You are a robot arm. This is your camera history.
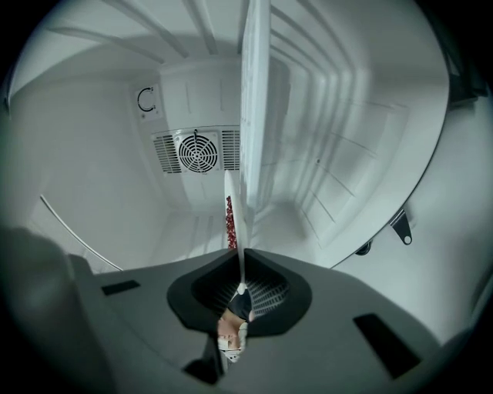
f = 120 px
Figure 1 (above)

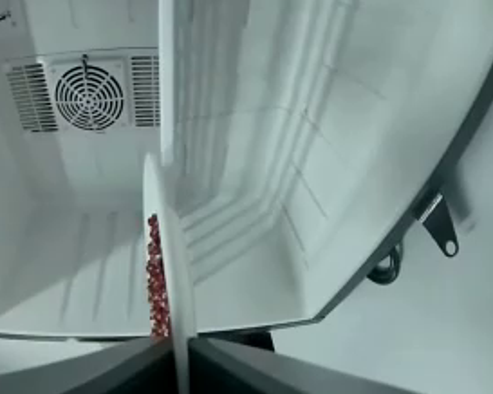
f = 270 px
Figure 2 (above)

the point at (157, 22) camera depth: 24.8 cm
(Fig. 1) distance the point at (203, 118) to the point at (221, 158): 8.9 cm
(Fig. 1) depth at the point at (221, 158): 24.0 cm
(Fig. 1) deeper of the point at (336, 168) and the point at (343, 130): the point at (336, 168)
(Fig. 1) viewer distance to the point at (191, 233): 27.5 cm
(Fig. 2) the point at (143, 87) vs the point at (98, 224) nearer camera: the point at (143, 87)
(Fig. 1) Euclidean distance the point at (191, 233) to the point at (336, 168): 34.8 cm
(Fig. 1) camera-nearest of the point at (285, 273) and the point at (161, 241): the point at (285, 273)
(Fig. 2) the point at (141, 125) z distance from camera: 32.1 cm
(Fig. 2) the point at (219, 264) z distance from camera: 34.9 cm
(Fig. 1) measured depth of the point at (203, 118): 18.5 cm
